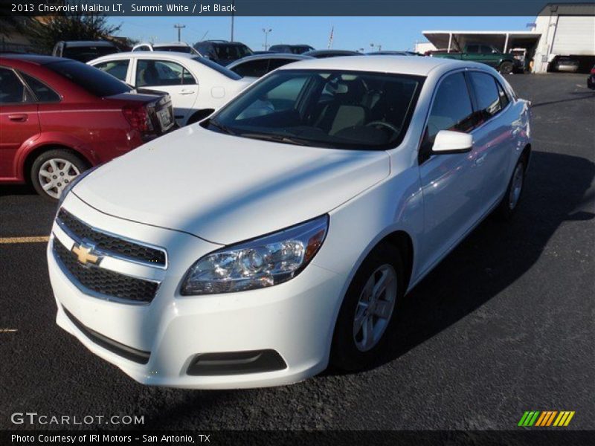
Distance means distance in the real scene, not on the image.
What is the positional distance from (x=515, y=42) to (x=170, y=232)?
146ft

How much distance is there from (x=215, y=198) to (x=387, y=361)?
53.3 inches

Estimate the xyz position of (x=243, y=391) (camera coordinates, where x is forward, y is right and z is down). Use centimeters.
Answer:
(252, -28, 88)

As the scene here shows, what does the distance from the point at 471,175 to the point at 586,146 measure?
22.0 feet

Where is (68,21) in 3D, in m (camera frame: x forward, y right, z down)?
(29.16, -13.82, -12.12)

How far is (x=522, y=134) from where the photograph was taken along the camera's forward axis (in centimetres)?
486

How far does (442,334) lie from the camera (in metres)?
3.03

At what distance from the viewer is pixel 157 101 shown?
17.9ft

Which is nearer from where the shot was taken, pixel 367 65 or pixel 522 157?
pixel 367 65

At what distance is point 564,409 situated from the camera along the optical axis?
2428 millimetres

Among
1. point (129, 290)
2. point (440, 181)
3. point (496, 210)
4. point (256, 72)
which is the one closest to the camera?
point (129, 290)

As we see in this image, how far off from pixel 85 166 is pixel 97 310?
11.1 feet

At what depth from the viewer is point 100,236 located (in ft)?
7.32

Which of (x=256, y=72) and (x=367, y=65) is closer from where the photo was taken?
(x=367, y=65)

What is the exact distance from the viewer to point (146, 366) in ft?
7.11

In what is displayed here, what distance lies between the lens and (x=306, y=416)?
7.78 feet

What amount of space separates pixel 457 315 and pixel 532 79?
26.5 m

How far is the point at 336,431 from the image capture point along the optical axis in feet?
7.48

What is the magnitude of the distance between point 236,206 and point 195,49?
17169mm

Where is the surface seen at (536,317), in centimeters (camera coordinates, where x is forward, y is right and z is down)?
(324, 160, 63)

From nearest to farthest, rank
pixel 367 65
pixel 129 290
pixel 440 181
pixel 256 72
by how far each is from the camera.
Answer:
pixel 129 290, pixel 440 181, pixel 367 65, pixel 256 72

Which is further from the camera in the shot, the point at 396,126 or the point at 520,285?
the point at 520,285

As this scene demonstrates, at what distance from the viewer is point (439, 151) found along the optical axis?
2.89m
